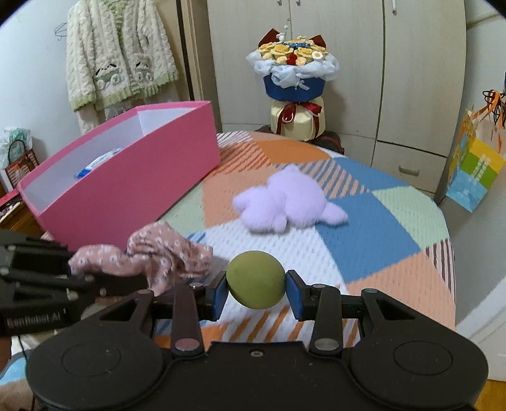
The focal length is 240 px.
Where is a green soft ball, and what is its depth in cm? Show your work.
Location: (255, 276)
Edge pixels: (255, 250), (255, 309)
Size in pixels = 309 − 250 = 59 px
Actual size ≈ 3.3 cm
Distance = focal length × actual size / size in pixels = 240 × 3.3 / 59 = 13.4 cm
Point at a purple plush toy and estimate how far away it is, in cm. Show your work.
Location: (292, 197)
Edge pixels: (251, 231), (322, 190)
Size in pixels = √((322 − 251)² + (231 − 190)²) = 82 px
Actual size ≈ 9.3 cm
Distance = focal length × actual size / size in pixels = 240 × 9.3 / 82 = 27.2 cm
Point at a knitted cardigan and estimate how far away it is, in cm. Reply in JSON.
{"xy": [120, 57], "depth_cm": 71.7}
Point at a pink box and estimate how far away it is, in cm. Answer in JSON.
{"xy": [169, 144], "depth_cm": 27.7}
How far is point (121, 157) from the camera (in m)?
0.22
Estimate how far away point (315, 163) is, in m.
0.40
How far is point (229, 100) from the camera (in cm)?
95.4
